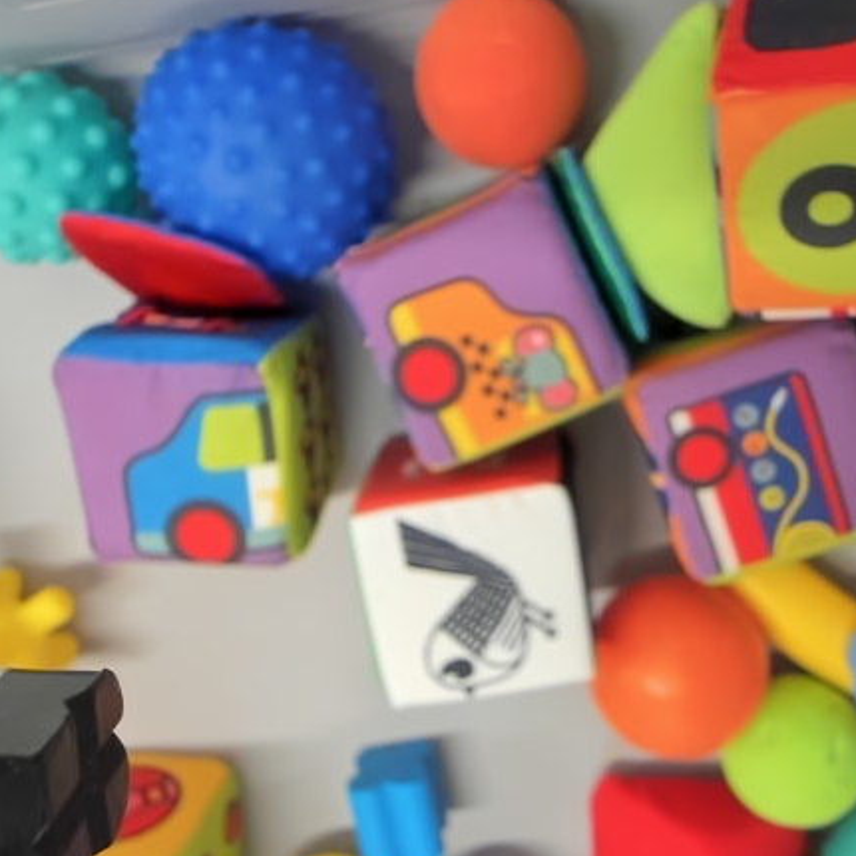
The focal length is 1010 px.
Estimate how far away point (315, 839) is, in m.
0.472
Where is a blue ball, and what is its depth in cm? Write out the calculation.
Position in the image: (263, 140)
Edge pixels: (220, 243), (321, 42)
Size in the image = sqrt((321 - 220)**2 + (243 - 42)**2) = 225 px
Actual size ~ 7.2 cm
Depth = focal length * actual size / size in the image = 1010 * 7.2 / 225 = 32.3 cm
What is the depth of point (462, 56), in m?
0.333
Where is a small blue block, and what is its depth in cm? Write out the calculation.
Position in the image: (399, 801)
Edge pixels: (355, 815), (447, 798)
Size in the image = sqrt((447 - 355)**2 + (815 - 798)**2) = 94 px
Actual size ~ 4.0 cm
Depth = focal length * actual size / size in the image = 1010 * 4.0 / 94 = 43.0 cm
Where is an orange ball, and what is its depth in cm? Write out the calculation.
Position in the image: (502, 66)
Edge pixels: (417, 76), (586, 76)
Size in the image = 586 - 417 = 169 px
Actual size ~ 5.7 cm
Depth = focal length * actual size / size in the image = 1010 * 5.7 / 169 = 34.1 cm
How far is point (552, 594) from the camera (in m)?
0.355
